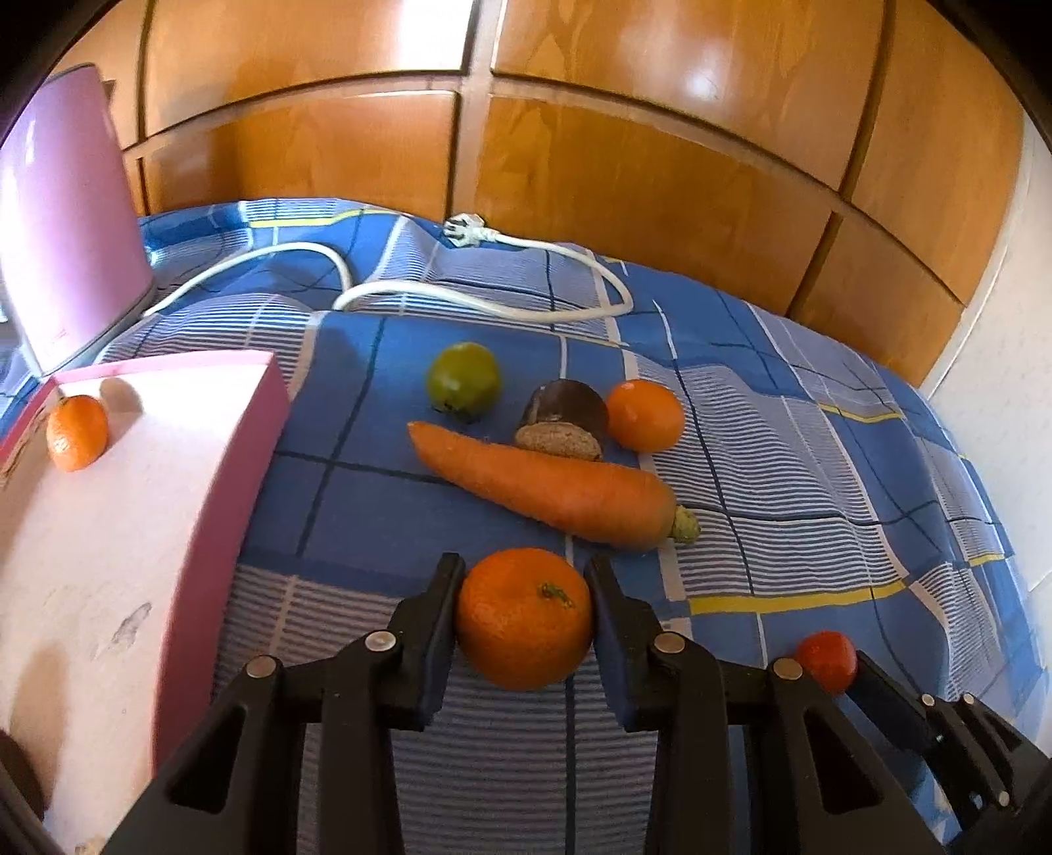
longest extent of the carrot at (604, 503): 10 cm
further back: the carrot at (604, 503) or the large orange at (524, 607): the carrot
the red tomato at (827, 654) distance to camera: 11 cm
